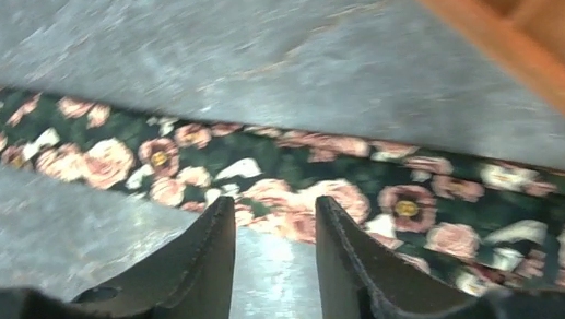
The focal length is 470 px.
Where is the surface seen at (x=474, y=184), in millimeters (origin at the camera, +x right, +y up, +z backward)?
(85, -11, -209)

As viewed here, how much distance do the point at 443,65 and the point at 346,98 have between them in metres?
0.047

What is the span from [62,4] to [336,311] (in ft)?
0.888

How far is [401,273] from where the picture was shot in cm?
8.5

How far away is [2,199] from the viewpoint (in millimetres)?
319

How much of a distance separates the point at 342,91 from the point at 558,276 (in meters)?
0.124

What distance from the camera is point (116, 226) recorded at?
0.288 meters

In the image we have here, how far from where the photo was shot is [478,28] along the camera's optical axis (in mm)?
165

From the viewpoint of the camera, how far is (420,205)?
0.707 ft

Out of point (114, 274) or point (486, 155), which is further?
point (114, 274)

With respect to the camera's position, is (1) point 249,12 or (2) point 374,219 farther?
(1) point 249,12

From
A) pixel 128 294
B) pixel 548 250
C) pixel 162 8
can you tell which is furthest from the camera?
pixel 162 8

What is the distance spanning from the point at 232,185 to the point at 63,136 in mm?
114

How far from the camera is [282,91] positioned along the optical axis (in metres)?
0.243

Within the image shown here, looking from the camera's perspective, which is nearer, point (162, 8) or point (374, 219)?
point (374, 219)

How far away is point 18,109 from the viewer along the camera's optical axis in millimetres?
293

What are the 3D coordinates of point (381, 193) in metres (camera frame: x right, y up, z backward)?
(0.046, -0.016, -0.221)

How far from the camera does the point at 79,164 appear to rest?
0.283 metres

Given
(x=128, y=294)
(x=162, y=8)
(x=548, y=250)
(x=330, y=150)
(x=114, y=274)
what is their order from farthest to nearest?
1. (x=114, y=274)
2. (x=162, y=8)
3. (x=330, y=150)
4. (x=548, y=250)
5. (x=128, y=294)

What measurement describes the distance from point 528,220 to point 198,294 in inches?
6.76

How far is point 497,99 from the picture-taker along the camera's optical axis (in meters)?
0.209

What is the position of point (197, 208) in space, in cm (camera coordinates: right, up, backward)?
(-4.7, -2.7, -26.0)

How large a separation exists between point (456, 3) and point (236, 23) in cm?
11.9
